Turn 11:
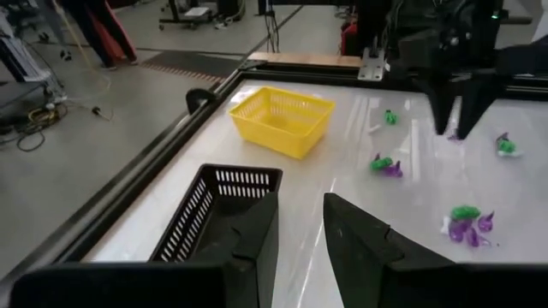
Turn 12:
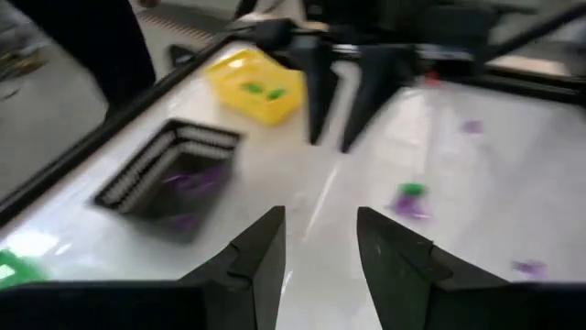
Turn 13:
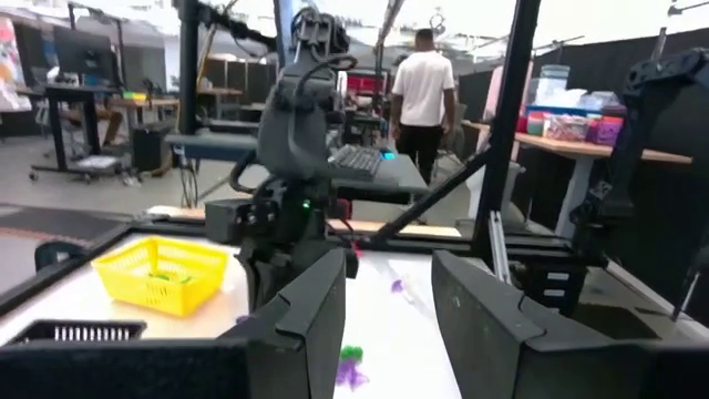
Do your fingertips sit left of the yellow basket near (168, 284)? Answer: no
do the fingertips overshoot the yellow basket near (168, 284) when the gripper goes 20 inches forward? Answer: yes
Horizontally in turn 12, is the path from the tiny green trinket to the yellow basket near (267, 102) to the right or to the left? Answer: left
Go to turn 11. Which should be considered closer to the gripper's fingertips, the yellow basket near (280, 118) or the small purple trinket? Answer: the small purple trinket
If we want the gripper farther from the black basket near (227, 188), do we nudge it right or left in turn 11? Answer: right
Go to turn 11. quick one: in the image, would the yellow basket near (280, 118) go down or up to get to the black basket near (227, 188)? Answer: down
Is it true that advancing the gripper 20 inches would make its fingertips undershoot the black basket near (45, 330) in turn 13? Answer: no
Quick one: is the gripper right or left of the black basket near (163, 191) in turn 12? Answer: right
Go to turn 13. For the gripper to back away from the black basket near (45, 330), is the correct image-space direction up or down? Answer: up
